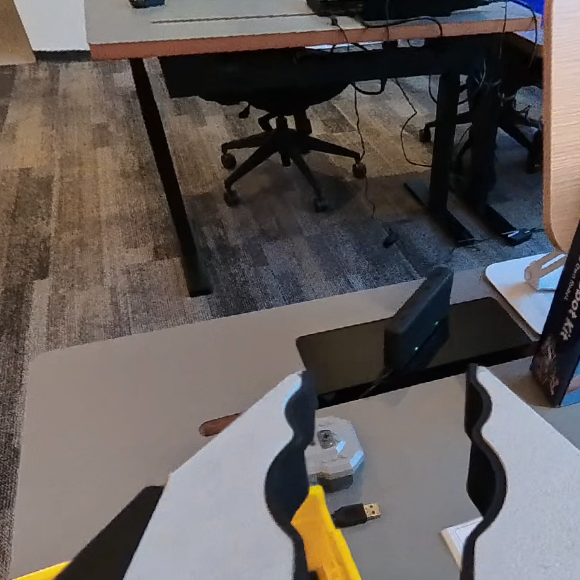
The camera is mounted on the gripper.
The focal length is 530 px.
The camera is separated from point column 28, row 516 by 0.45 metres.
Looking through the camera, point column 379, row 267 is about 2.05 metres away.
The camera sees point column 301, row 58 at a depth of 1.65 metres.
The real-world distance between point column 413, row 88 and point column 189, row 44 is approximately 2.59 metres.
Point column 379, row 267 and point column 28, row 516 sit about 1.72 metres from each other.
Comparing point column 413, row 88 and point column 221, row 33, the smaller distance from the camera belongs to point column 221, row 33.
